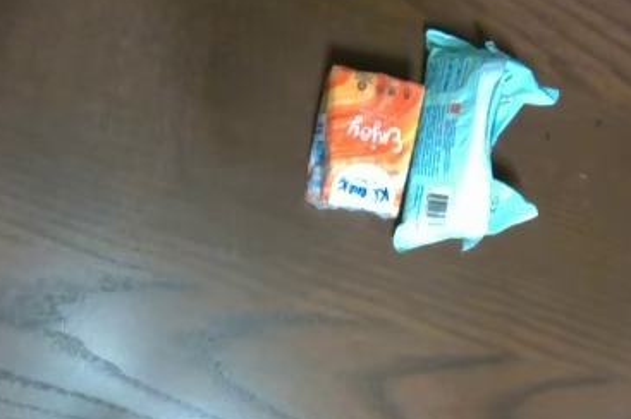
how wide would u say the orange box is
53 mm

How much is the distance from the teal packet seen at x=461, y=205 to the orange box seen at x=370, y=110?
73 mm

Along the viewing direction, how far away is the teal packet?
314 mm

